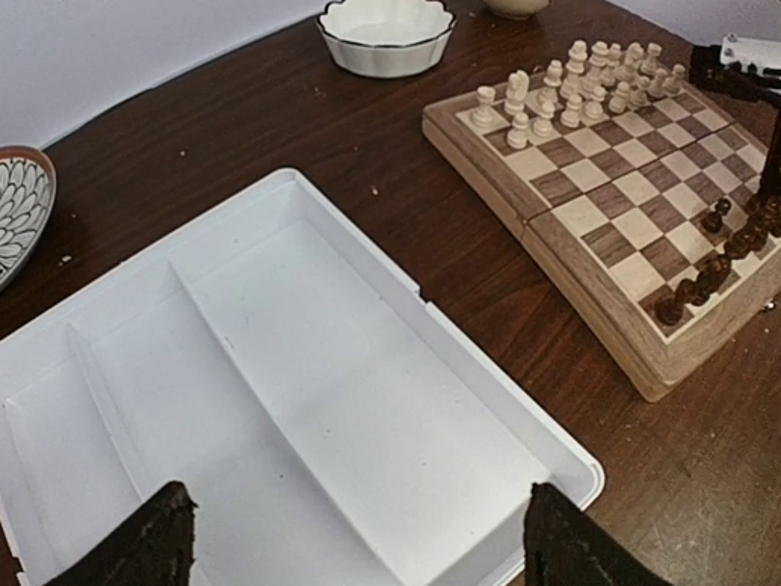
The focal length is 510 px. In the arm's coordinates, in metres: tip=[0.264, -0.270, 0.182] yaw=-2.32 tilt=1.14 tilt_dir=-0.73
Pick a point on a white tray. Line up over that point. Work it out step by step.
White tray: at (259, 363)
Going straight down, the gripper lands at: (375, 574)
Offset right in the image ≈ -0.069 m
Offset up in the image ≈ 0.121 m
Image right, in the arm's axes = (cos(yaw), sin(yaw)) = (cos(-2.32), sin(-2.32)) = (-0.681, -0.732)
Image up, in the arm's axes = (-sin(yaw), cos(yaw)) = (0.732, -0.681)
Move = offset right × image right + offset up × image up = -0.069 × (-0.681, -0.732) + 0.121 × (0.732, -0.681) = (0.136, -0.032) m
Goal = tip + move = (0.264, -0.270) + (0.136, -0.032) = (0.400, -0.302) m
Distance to move = √(0.136² + (-0.032)²) = 0.140 m
Lined up already (within 0.02 m)? 0.140 ≥ 0.02, so no
